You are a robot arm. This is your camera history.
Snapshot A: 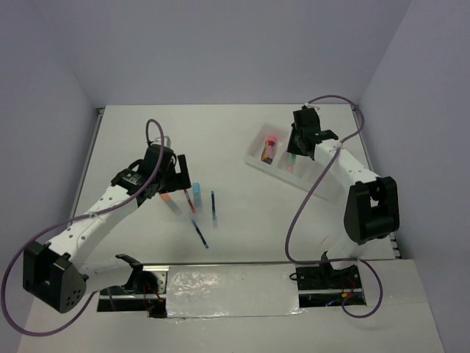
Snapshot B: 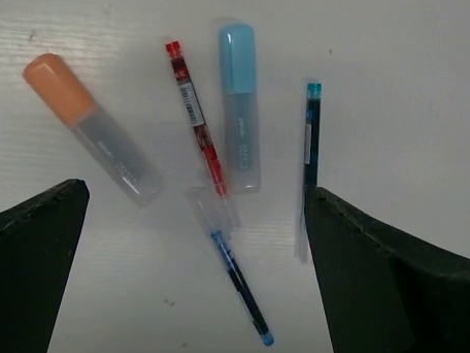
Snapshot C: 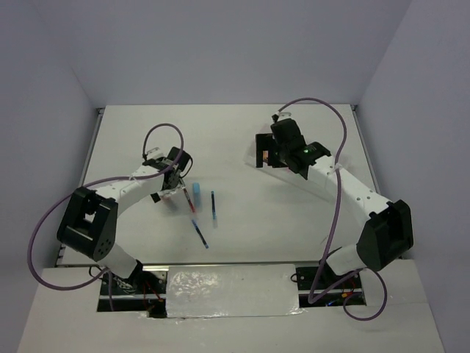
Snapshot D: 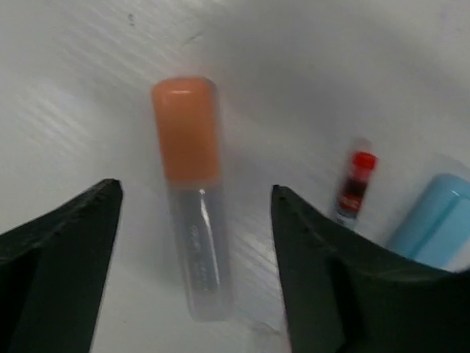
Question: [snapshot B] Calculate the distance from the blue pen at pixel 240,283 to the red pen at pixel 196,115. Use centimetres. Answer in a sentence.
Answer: Taking depth into account, the blue pen at pixel 240,283 and the red pen at pixel 196,115 are 13.4 cm apart.

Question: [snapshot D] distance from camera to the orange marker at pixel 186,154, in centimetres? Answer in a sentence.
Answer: The orange marker at pixel 186,154 has a depth from the camera of 16.6 cm.

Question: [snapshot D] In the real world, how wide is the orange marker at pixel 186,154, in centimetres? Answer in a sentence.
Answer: The width of the orange marker at pixel 186,154 is 2.4 cm.

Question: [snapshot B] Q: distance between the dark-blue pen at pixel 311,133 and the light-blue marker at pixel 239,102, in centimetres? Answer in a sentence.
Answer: The actual distance between the dark-blue pen at pixel 311,133 and the light-blue marker at pixel 239,102 is close to 6.4 cm.

